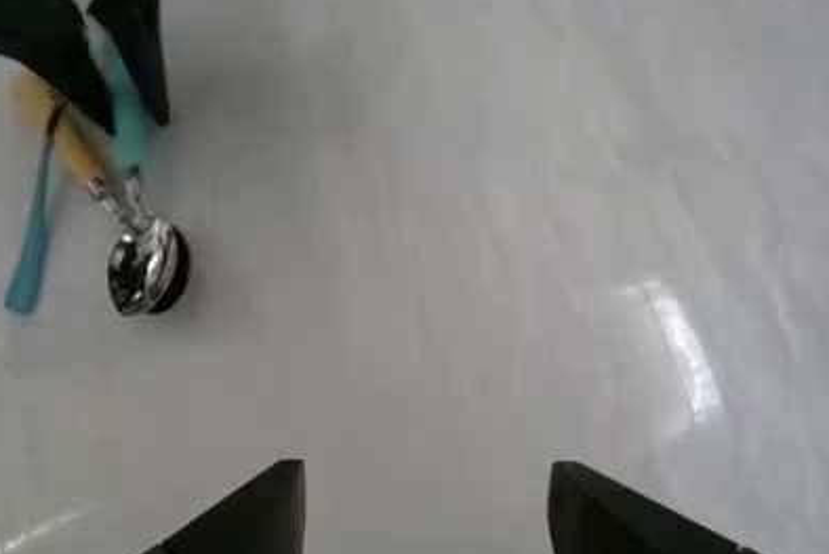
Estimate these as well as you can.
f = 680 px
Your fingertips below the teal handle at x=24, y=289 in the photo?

yes

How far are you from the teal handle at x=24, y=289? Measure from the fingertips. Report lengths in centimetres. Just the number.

32.1

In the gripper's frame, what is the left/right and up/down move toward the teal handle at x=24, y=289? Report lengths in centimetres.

left: 19.2 and down: 2.8

